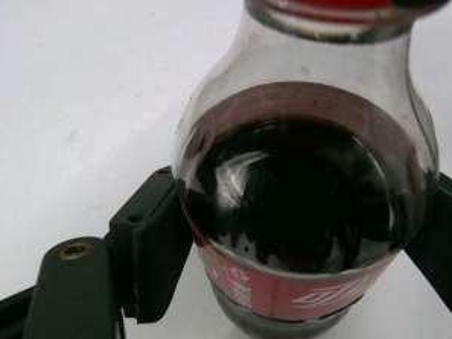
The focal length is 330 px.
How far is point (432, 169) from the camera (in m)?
0.084
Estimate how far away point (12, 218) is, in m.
0.200
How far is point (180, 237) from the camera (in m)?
0.092
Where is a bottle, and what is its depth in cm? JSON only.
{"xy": [305, 167], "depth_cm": 6.7}
